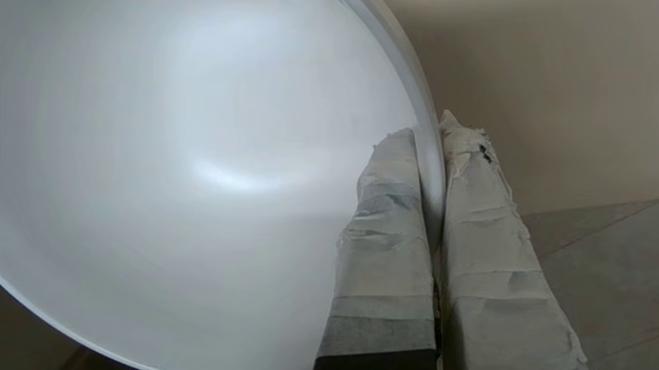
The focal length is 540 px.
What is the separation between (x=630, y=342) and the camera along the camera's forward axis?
4.086ft

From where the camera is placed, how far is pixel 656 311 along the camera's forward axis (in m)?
1.192

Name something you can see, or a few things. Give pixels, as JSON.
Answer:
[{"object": "dish", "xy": [142, 137]}]

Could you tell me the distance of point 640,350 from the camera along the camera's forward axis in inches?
49.16

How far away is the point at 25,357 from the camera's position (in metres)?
1.198
